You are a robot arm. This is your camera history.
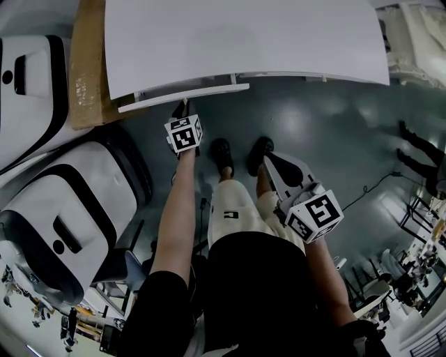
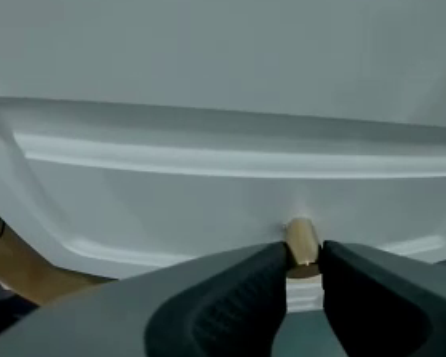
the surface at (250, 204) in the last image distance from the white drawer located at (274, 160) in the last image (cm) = 2.7
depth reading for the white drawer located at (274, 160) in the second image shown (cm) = 10.6
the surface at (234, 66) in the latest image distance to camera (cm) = 7.5
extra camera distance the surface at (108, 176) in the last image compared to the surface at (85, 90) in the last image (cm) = 3.7
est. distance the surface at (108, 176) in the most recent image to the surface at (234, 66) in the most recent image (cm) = 8.7
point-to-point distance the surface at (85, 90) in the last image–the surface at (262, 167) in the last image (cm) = 7.8
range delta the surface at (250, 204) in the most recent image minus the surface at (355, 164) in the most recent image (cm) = 2.0
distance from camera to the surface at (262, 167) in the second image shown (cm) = 10.8
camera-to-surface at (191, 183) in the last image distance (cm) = 11.9
